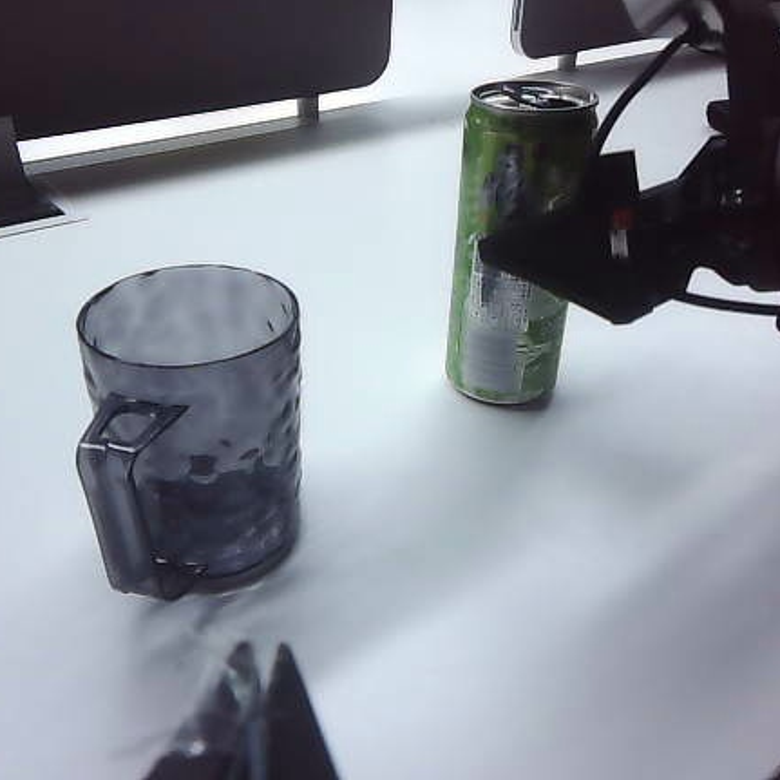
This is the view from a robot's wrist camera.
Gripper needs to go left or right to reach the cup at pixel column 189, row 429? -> Left!
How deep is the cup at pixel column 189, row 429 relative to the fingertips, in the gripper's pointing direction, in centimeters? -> 14.7cm along the approach axis.
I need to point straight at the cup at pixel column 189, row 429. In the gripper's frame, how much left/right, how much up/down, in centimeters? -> Move 3.9cm to the left and 6.7cm down.
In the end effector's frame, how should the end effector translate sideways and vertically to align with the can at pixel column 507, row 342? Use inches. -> Go 3.3in to the right and 4.1in down.
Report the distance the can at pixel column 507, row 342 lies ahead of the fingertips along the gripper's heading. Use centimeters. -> 27.0cm in the pointing direction.
